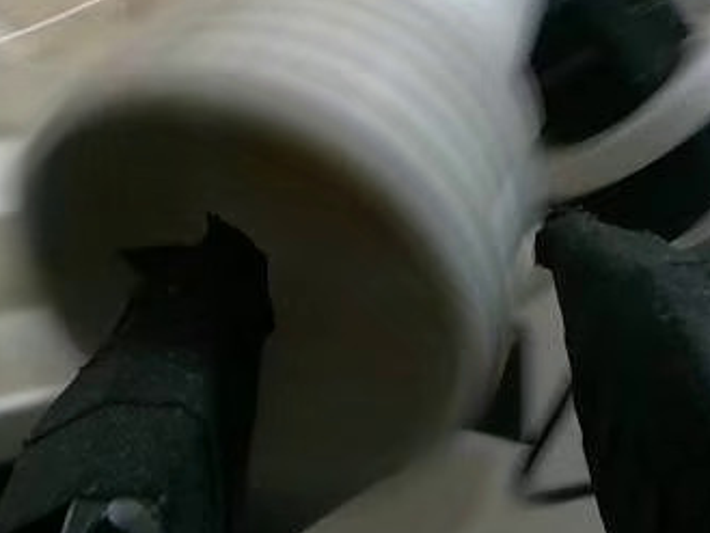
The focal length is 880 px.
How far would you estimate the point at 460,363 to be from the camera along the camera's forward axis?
0.298ft

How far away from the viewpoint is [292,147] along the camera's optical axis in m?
0.08

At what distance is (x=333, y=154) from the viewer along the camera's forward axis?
0.08 meters

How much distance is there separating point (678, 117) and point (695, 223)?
0.115ft

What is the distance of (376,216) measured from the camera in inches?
3.18

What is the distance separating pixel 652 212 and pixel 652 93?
0.116 ft

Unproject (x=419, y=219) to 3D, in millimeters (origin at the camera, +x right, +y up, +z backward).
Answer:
(6, 4, -81)

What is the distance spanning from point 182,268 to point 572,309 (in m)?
0.04

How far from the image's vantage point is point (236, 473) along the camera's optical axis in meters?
0.08

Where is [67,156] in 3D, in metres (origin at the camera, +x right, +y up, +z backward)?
(-0.028, 0.011, -0.086)

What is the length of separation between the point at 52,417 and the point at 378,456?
42 millimetres

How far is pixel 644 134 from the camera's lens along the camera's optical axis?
210 millimetres

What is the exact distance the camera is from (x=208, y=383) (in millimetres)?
73

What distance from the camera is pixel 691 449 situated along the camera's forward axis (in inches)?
2.75

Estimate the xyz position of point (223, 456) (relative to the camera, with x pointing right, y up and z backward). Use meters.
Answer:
(-0.011, -0.016, -0.075)

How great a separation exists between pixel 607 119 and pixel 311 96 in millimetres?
152

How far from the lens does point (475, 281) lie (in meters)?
0.09
